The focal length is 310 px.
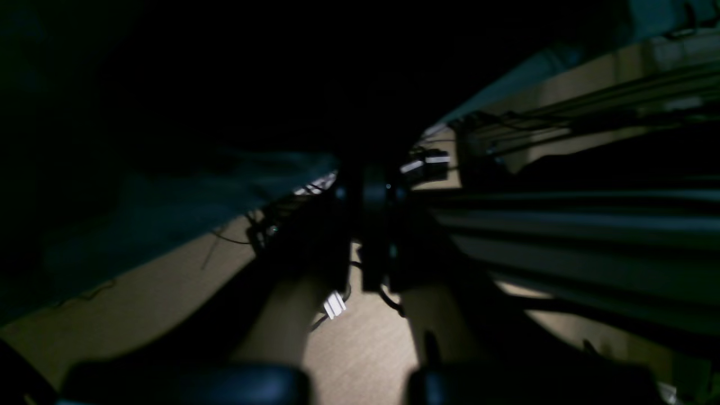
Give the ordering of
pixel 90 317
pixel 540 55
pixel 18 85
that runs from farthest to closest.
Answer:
pixel 90 317 → pixel 540 55 → pixel 18 85

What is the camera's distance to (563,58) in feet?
1.09

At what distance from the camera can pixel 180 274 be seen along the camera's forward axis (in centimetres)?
69.9

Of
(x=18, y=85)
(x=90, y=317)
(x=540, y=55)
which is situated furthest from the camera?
(x=90, y=317)

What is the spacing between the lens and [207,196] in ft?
0.58

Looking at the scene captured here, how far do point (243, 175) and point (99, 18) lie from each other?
0.338 ft

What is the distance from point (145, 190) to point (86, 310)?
68.6cm

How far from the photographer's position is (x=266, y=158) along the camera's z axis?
193 mm

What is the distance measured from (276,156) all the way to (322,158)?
0.100 feet

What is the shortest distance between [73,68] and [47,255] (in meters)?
0.09

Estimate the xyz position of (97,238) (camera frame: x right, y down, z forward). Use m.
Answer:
(-0.138, 0.017, 0.155)

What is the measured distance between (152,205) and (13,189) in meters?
0.06

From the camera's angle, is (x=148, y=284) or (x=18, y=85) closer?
(x=18, y=85)

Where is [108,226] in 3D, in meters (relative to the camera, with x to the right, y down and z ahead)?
(-0.134, 0.011, 0.157)

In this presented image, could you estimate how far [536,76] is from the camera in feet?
1.02

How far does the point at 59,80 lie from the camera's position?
145 millimetres

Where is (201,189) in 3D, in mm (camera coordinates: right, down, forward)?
(-95, -9, 177)

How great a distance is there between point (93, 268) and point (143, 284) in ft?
2.08

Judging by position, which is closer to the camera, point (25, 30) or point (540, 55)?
point (25, 30)

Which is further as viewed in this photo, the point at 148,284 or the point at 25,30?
the point at 148,284

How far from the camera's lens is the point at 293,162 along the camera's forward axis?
0.659 feet

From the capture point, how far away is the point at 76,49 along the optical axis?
0.484ft

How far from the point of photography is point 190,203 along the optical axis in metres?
0.17
